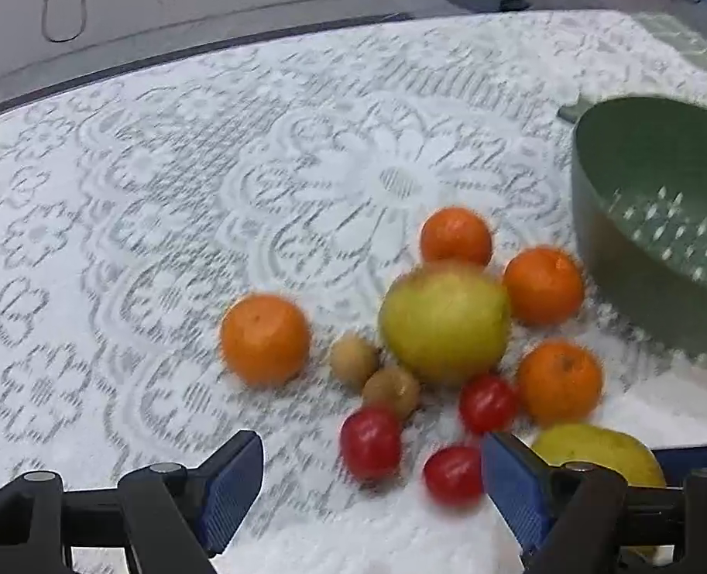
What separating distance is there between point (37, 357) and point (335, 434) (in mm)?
188

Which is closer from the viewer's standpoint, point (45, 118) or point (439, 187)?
point (439, 187)

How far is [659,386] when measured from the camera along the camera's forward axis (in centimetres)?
29.6

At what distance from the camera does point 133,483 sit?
3.66 inches

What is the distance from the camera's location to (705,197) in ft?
1.24

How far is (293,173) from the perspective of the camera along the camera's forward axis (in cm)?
41.7

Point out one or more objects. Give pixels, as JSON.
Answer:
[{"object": "lace tablecloth", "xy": [136, 221]}]

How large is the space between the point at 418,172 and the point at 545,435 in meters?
0.25

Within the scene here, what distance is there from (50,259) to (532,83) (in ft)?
1.46

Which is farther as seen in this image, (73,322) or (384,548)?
(73,322)

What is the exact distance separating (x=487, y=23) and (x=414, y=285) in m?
0.46

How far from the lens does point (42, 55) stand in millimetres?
1444

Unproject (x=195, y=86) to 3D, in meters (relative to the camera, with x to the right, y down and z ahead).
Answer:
(-0.149, -0.190, 0.510)

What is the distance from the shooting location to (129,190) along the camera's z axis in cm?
40.9

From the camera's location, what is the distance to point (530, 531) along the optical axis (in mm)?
107

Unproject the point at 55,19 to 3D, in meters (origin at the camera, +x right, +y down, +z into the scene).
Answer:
(-0.865, -0.777, 1.385)

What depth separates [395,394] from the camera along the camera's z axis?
274 millimetres

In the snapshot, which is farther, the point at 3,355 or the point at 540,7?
the point at 540,7
